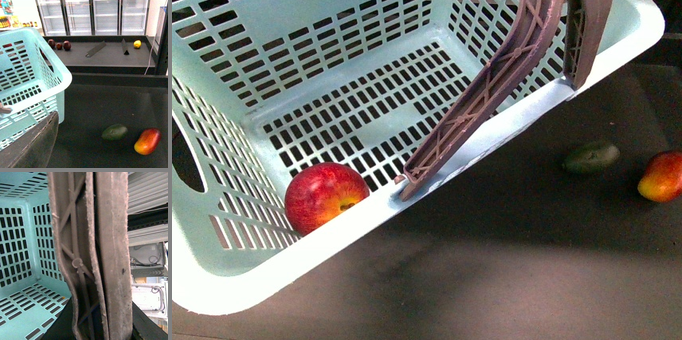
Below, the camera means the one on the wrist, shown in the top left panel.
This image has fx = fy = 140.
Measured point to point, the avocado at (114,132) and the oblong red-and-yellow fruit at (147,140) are 11.6cm apart.
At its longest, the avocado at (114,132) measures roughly 9.3cm.
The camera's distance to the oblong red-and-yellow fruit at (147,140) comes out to 46.6cm.
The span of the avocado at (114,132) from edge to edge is 5.3cm.
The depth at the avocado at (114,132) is 50.3cm.
